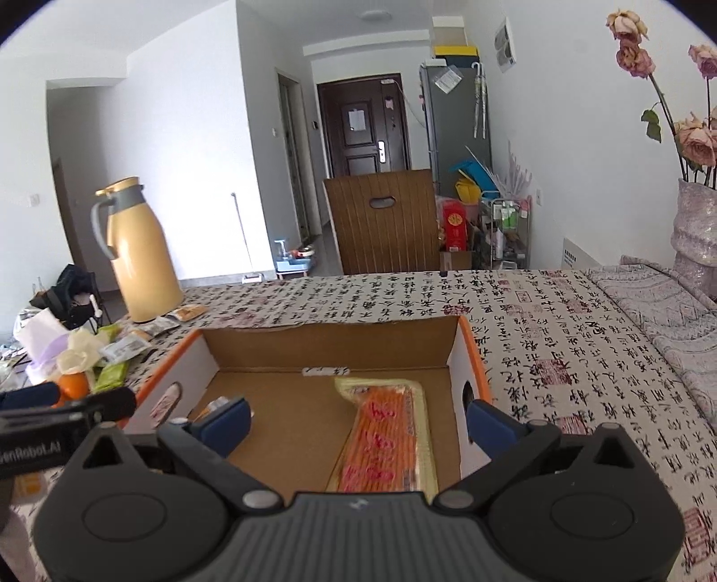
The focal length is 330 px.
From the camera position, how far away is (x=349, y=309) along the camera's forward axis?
21.35 inches

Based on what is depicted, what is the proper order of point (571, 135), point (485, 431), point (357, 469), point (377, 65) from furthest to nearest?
point (377, 65) > point (571, 135) > point (357, 469) > point (485, 431)

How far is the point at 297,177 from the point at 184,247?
148.6 centimetres

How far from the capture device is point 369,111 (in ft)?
12.778

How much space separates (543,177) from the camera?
4.768 feet

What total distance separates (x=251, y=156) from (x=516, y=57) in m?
2.096

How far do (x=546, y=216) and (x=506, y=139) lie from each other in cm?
89.3

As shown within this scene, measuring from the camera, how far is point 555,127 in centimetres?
116.8

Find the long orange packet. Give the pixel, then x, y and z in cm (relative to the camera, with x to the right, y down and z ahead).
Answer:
[386,441], at (2.2, 9.9, 26.8)

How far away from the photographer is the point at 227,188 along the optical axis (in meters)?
2.519

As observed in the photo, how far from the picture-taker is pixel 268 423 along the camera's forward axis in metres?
0.333

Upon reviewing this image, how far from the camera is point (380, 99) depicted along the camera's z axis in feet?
12.383

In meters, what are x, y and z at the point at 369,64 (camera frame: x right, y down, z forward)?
(0.128, -3.479, 3.471)

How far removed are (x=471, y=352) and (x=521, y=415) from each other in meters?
0.089

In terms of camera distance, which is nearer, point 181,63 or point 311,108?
point 181,63

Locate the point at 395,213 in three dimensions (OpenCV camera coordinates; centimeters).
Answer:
(12.6, -38.6, 112.0)

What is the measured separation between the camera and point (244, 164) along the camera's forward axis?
7.909ft

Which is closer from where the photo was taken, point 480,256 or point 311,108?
point 480,256
